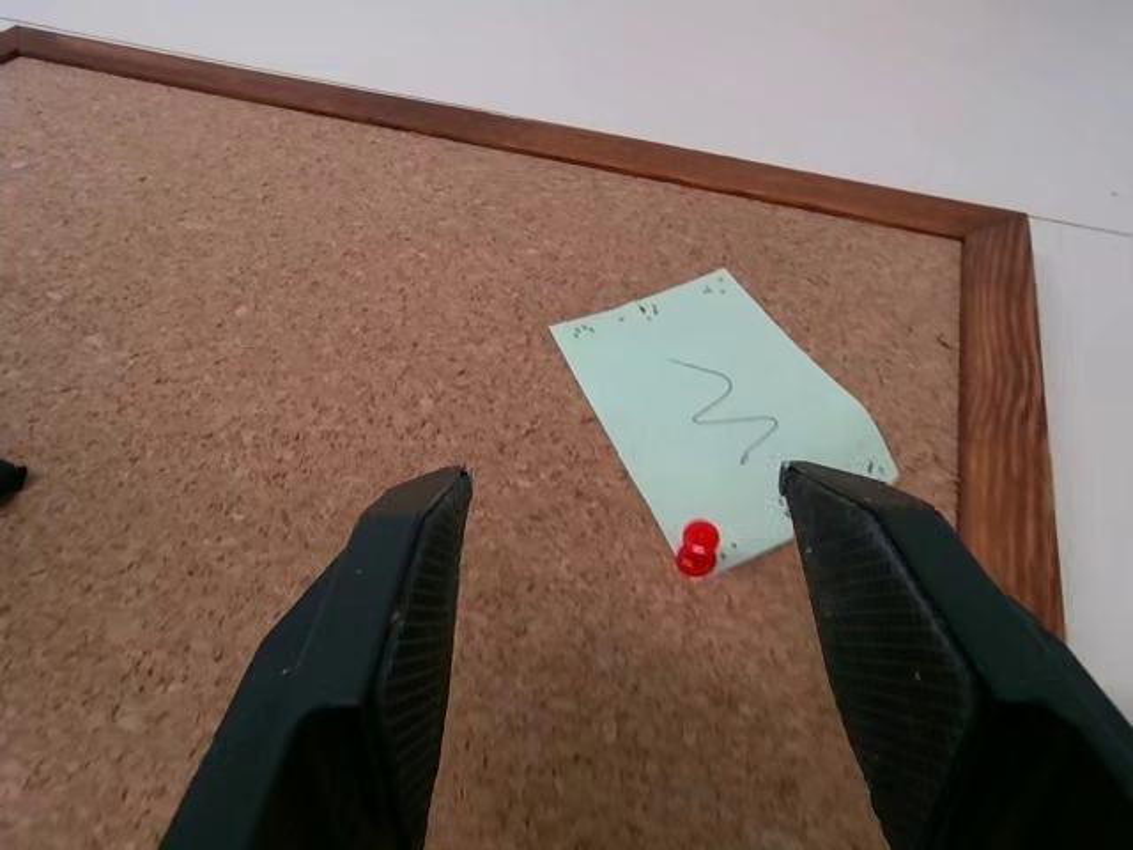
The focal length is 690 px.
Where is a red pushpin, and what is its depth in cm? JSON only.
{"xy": [701, 539], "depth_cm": 13.3}
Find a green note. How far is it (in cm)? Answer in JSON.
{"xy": [705, 397], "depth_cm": 16.5}
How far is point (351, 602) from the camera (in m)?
0.067
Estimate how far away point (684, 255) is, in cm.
19.9
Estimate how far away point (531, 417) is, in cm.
16.1
